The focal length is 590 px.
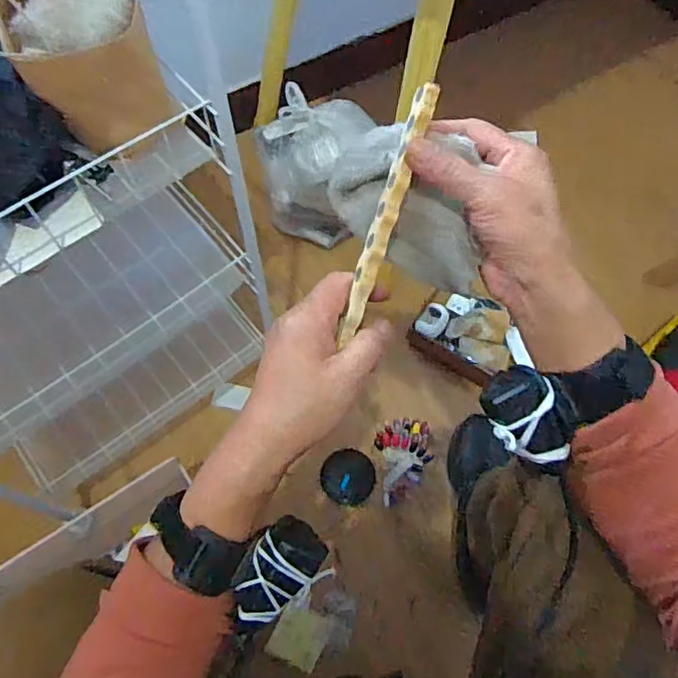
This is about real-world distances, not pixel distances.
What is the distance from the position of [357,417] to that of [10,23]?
0.668m

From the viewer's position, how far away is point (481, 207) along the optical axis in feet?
1.115

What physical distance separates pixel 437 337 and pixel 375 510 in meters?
0.283

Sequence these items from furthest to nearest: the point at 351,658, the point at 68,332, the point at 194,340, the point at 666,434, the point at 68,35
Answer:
the point at 194,340 → the point at 351,658 → the point at 68,332 → the point at 68,35 → the point at 666,434

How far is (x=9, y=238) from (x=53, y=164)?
0.234 feet

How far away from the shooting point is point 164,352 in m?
0.907

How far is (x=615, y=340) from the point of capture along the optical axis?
33.8 centimetres

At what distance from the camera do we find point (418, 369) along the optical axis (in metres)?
0.980

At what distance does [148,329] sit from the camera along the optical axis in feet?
2.186

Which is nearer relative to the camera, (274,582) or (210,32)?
(274,582)

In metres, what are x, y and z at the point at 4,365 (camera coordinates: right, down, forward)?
(-0.390, 0.031, 0.695)

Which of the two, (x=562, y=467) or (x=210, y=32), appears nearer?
(x=562, y=467)

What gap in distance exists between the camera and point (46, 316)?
71.4 centimetres

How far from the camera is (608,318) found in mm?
338

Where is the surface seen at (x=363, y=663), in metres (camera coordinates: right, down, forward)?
(0.034, 0.439, 0.797)

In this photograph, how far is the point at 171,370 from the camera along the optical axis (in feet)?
3.004

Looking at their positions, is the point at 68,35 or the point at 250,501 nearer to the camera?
the point at 250,501

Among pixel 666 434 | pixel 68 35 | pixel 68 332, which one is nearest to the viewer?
pixel 666 434

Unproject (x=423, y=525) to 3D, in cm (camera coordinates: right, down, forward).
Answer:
(12.6, 27.6, 86.7)

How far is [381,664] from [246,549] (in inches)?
21.19

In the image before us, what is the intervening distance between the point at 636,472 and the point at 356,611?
588mm

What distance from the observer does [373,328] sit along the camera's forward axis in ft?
1.191

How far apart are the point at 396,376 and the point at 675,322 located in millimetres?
467
